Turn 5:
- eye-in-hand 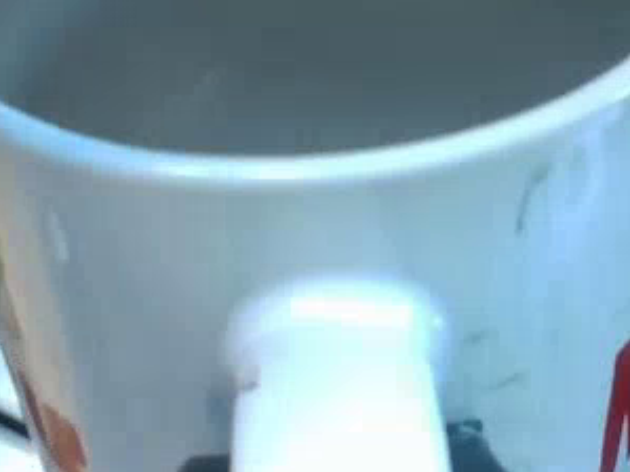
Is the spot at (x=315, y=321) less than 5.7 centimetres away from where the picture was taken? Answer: no
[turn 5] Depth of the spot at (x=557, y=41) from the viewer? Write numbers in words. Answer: sixteen centimetres
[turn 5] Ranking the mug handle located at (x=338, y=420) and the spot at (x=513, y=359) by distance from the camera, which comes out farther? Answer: the spot at (x=513, y=359)
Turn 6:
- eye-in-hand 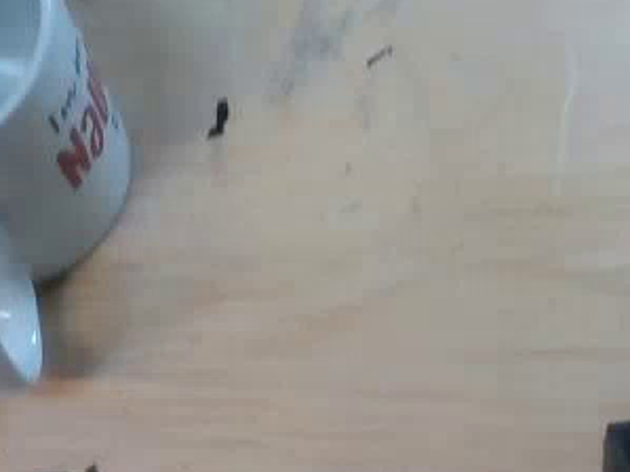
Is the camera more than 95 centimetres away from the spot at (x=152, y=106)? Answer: no
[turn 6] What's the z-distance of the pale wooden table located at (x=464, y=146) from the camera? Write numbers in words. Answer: forty-one centimetres
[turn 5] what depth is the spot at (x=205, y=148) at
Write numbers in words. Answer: seventeen centimetres
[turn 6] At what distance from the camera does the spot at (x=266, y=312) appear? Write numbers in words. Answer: thirty-nine centimetres
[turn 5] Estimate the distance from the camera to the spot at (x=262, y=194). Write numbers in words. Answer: eleven centimetres
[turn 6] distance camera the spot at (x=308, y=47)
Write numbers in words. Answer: forty-two centimetres
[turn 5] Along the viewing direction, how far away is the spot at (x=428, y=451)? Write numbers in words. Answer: ten centimetres
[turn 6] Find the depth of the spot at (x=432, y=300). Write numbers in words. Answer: thirty-nine centimetres
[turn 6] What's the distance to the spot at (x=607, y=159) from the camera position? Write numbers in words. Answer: forty centimetres
